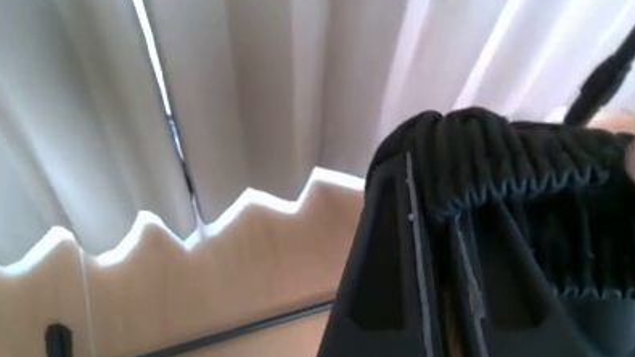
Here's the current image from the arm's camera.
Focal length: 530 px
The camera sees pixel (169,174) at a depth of 103.7 centimeters.
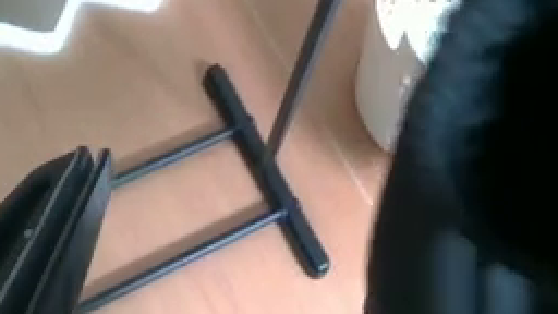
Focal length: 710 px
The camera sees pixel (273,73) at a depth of 126.6 centimeters.
